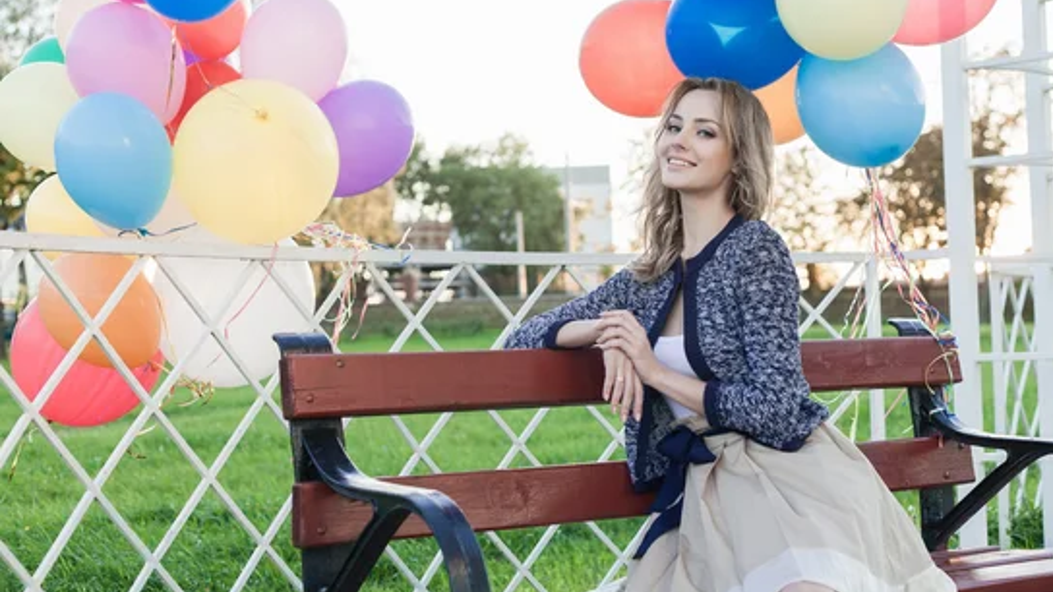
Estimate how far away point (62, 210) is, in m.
3.617
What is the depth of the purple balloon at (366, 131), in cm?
366.5
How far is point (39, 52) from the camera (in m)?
3.839
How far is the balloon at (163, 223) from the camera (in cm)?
356.1
